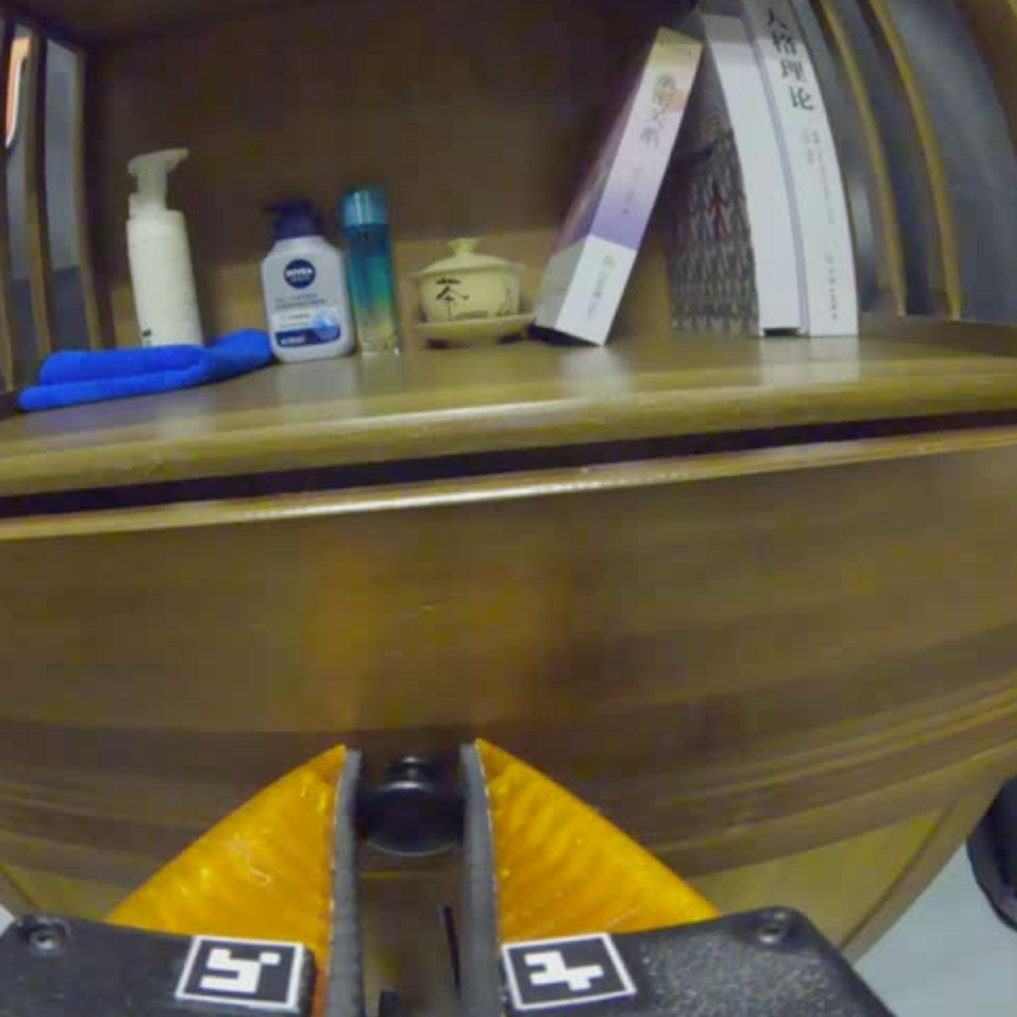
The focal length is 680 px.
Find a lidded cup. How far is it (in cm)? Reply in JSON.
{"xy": [468, 288], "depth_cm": 43.0}
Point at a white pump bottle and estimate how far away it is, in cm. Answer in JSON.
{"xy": [159, 252], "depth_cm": 42.5}
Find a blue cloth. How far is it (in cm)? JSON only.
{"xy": [142, 368], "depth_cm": 39.0}
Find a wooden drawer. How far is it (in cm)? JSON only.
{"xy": [447, 645], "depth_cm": 13.5}
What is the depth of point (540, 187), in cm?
47.5
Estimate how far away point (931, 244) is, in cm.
24.9
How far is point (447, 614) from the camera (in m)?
0.133
